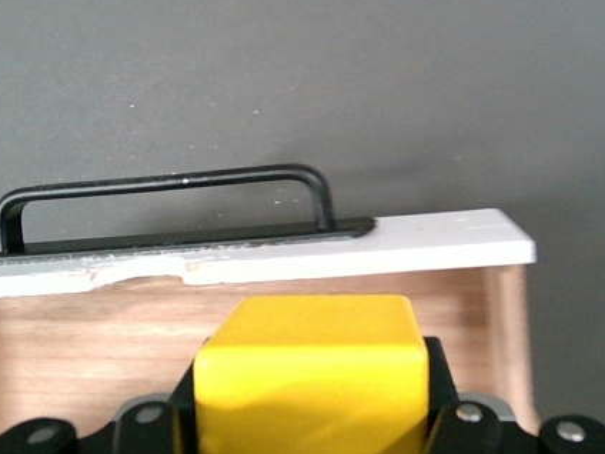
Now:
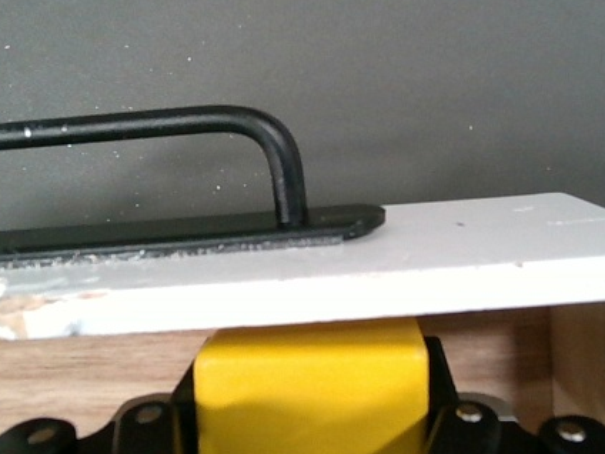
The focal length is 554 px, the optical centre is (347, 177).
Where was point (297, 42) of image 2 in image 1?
[332, 98]
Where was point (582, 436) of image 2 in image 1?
on the gripper
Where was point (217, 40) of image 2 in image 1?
[276, 98]
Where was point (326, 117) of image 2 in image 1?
[353, 151]
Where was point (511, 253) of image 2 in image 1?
[438, 244]
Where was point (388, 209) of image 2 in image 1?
[380, 219]
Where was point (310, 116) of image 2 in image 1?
[342, 151]
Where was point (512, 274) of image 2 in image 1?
[435, 254]
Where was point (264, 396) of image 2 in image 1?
moved
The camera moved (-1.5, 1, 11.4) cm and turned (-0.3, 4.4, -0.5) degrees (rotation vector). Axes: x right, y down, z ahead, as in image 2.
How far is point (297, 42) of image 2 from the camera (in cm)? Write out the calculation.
Match in image 1: (332, 98)
Lens distortion: small
Without the rotation = (332, 98) rotated by (0.3, -4.4, 0.5) degrees = (290, 94)
Parallax in y = 94 - 42 = 52 px
Pixels from centre = 94 - 177 = -83 px
Depth = (focal length · move down - pixels from centre · move ahead) / parallax = (554 · 1 - (-83) · 11.4) / 52 = (554 - (-946.2)) / 52 = 1500.2 / 52 = 28.9 cm
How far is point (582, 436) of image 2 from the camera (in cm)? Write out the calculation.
Match in image 1: it moves with the camera, so can't triangulate
Depth ≈ 10.4 cm
